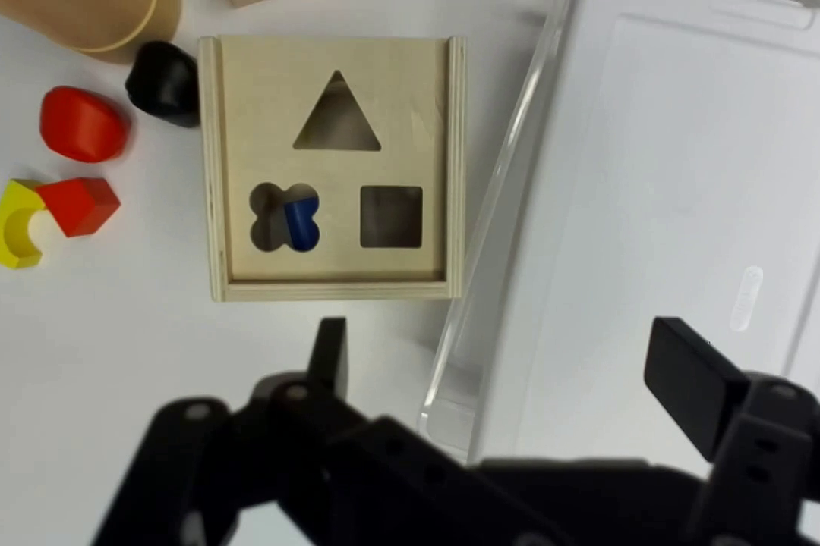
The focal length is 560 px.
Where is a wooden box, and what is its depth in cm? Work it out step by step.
Pixel: (339, 168)
Edge pixels: (332, 38), (334, 299)
Span in the image = √((334 - 332)² + (299 - 38)²) = 261 px
True span ≈ 14.1 cm
Distance = focal length · true span / span in the image = 560 · 14.1 / 261 = 30.3 cm
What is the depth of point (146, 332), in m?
0.45
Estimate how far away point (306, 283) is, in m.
0.31
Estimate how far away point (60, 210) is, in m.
0.40
